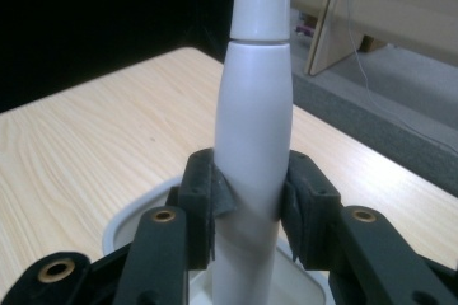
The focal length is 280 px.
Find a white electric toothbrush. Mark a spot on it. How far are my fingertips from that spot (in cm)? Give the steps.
Where the fingertips would meet: pixel (242, 168), depth ≈ 11.2 cm
White electric toothbrush: pixel (253, 118), depth ≈ 8.0 cm
Ahead = object depth - fingertip depth = 8.0 - 11.2 = -3.2 cm
Right of the fingertips ≈ 0.1 cm
Down from the fingertips ≈ -1.6 cm
Distance = √(ahead² + right² + down²) = √((-3.2)² + 0.1² + (-1.6)²) = 3.6 cm
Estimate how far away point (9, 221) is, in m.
0.27
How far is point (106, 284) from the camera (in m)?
0.06
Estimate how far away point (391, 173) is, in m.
0.33
